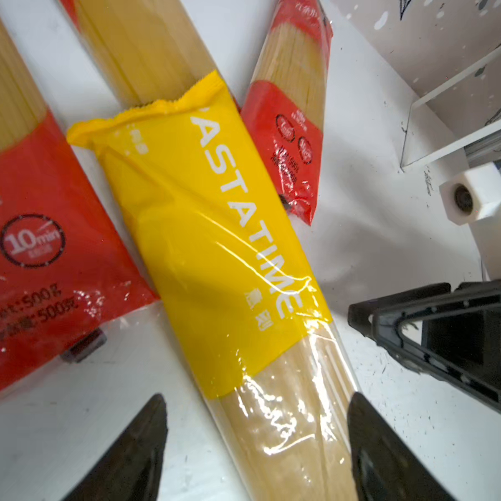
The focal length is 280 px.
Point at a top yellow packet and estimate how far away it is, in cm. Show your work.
Position in the image: (205, 218)
Edges: (143, 107), (277, 357)
Apparent size = sqrt((277 - 143)**2 + (357 - 107)**2) = 284 px
Actual size ~ 14.3 cm
Depth = focal length * actual size / apparent size = 280 * 14.3 / 284 = 14.1 cm
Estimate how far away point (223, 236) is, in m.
0.151
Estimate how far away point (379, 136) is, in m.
0.416
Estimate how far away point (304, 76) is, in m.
0.257
